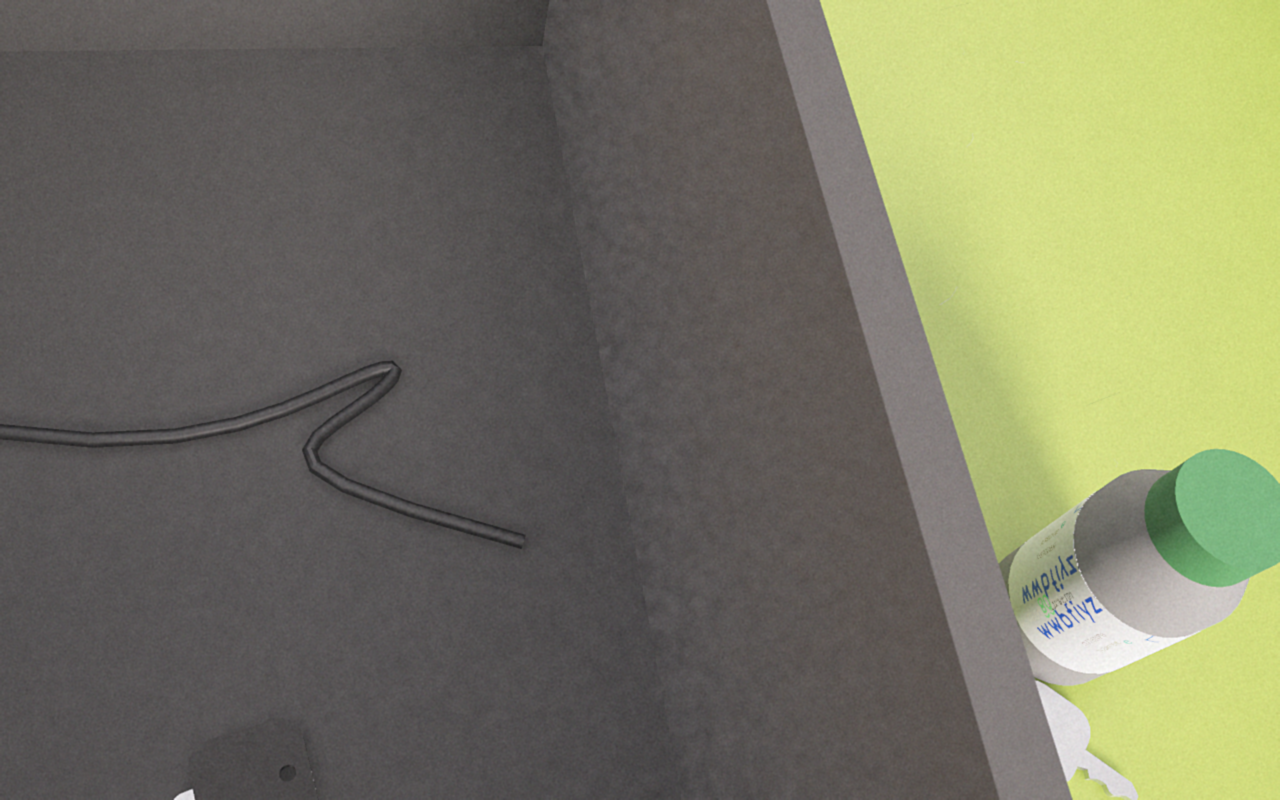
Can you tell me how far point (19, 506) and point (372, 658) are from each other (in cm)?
10.0

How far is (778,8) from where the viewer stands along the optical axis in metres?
0.203

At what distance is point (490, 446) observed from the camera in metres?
0.339

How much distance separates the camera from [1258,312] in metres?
0.418

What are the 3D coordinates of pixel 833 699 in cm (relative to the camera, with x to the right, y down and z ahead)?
(3.3, 5.0, 20.0)

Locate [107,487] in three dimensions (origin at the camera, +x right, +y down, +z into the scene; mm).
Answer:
(-141, 23, 314)

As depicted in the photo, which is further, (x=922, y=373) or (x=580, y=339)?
(x=580, y=339)

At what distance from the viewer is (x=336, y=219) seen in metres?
0.363

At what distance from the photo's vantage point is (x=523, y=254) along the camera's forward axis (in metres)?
0.370

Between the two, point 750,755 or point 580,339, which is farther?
point 580,339

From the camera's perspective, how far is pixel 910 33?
1.470ft

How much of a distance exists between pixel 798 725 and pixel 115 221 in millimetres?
252

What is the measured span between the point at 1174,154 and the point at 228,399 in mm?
347

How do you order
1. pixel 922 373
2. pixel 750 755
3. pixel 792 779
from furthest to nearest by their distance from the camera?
pixel 750 755, pixel 792 779, pixel 922 373

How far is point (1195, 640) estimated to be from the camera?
1.168 feet

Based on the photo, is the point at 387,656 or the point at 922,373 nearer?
the point at 922,373

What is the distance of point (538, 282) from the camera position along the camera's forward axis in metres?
0.366

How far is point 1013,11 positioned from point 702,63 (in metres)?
0.273

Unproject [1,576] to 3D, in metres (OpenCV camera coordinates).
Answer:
(-0.161, 0.044, 0.299)

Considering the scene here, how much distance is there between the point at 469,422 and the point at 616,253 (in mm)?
65

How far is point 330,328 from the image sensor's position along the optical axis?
34.6 centimetres

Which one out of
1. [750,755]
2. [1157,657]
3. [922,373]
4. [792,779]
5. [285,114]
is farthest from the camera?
[285,114]

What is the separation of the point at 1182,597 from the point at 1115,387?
12.4 cm
